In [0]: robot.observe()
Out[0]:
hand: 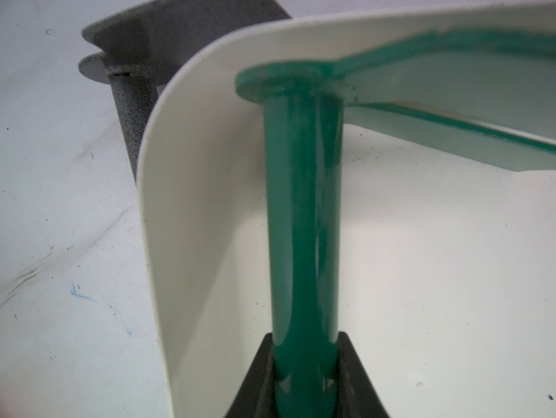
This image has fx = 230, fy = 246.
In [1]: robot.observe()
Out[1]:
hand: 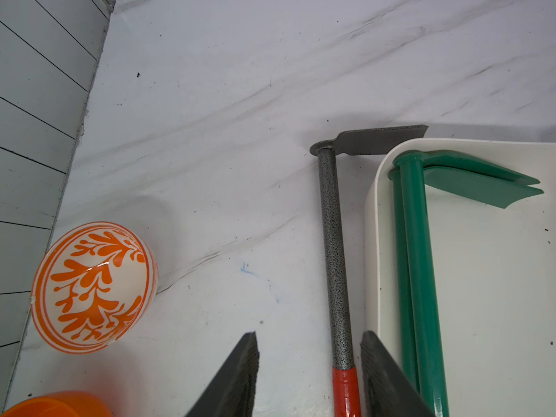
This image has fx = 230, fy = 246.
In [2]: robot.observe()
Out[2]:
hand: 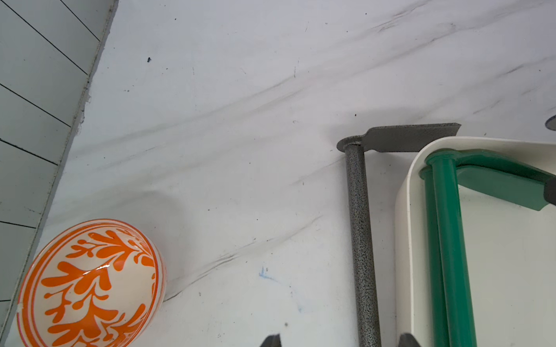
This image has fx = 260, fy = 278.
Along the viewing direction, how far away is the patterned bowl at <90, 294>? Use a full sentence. The scene depth at the patterned bowl at <90, 294> is 0.285 meters.
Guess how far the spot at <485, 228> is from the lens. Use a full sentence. From the lens, the spot at <485, 228> is about 0.258 meters away.
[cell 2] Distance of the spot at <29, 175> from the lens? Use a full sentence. The distance from the camera to the spot at <29, 175> comes out to 0.372 meters.
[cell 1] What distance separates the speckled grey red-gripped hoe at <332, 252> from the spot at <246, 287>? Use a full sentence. From the speckled grey red-gripped hoe at <332, 252> to the spot at <246, 287> it is 0.108 meters.
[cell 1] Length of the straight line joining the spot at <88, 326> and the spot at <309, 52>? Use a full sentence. Measured point to point, the spot at <88, 326> and the spot at <309, 52> are 0.411 meters apart.
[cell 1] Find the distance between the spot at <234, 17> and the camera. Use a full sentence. The distance between the lens and the spot at <234, 17> is 0.364 meters.
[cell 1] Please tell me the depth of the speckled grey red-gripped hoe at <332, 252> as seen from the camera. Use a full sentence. Looking through the camera, the speckled grey red-gripped hoe at <332, 252> is about 0.254 meters away.
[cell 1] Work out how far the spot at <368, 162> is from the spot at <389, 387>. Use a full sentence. Between the spot at <368, 162> and the spot at <389, 387>, the distance is 0.265 meters.
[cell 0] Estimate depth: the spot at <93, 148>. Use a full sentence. The range from the camera to the spot at <93, 148> is 0.174 meters.
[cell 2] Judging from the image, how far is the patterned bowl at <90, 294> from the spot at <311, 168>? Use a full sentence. Taking depth into account, the patterned bowl at <90, 294> and the spot at <311, 168> are 0.250 meters apart.
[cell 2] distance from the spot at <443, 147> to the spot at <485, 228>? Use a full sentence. From the spot at <443, 147> to the spot at <485, 228> it is 0.110 meters.
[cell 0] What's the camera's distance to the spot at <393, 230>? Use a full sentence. The scene depth at the spot at <393, 230> is 0.138 meters.
